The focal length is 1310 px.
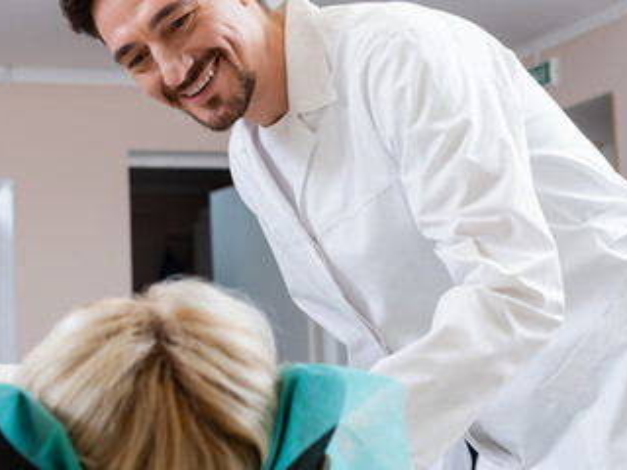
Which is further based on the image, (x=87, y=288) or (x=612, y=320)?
(x=87, y=288)

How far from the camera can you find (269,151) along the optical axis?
57.5 inches

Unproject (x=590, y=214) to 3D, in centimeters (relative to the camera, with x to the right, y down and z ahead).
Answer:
(28, -2, 133)

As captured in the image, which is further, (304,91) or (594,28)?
(594,28)

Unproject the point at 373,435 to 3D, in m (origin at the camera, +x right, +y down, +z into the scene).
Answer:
(0.03, 0.12, 0.76)

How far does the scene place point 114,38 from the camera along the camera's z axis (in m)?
1.32

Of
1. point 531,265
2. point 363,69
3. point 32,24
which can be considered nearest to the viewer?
point 531,265

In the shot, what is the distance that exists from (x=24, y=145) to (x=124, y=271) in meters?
0.72

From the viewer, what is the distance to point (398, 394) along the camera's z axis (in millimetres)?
796

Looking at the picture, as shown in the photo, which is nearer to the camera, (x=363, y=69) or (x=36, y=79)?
(x=363, y=69)

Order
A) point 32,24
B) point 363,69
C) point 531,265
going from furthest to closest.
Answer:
point 32,24, point 363,69, point 531,265

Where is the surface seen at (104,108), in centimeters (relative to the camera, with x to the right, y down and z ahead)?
(-96, -58, 604)

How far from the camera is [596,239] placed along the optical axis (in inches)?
51.4

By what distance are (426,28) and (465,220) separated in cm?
25

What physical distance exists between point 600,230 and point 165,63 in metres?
0.46

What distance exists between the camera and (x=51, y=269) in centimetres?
588

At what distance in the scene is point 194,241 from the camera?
7.15 m

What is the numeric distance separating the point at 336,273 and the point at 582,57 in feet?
14.4

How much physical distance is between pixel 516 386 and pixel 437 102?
35 centimetres

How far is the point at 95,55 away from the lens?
568 cm

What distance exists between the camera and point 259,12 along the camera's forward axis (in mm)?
1435

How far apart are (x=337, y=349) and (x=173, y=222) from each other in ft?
4.81

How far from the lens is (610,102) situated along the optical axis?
17.9ft
